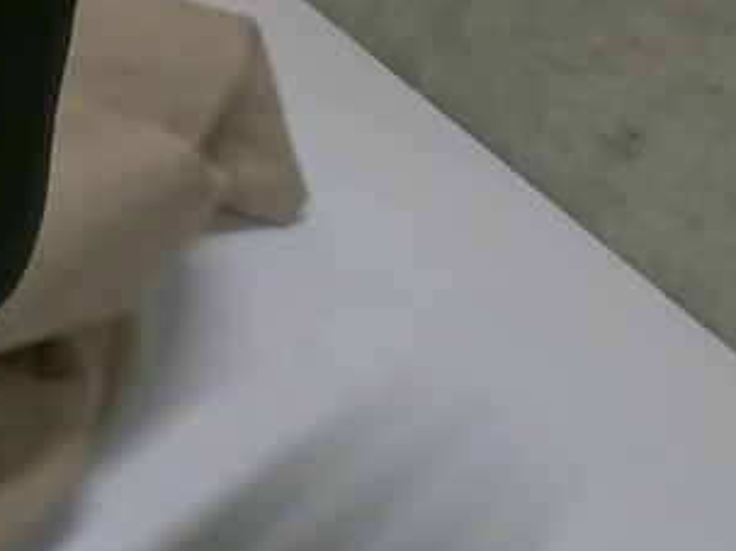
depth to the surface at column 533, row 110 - 70.0 cm.
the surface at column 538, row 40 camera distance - 68.5 cm.
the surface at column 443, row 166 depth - 65.6 cm.
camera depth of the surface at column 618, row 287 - 64.5 cm.
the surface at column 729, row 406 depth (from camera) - 59.7 cm.
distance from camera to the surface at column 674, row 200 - 66.6 cm.
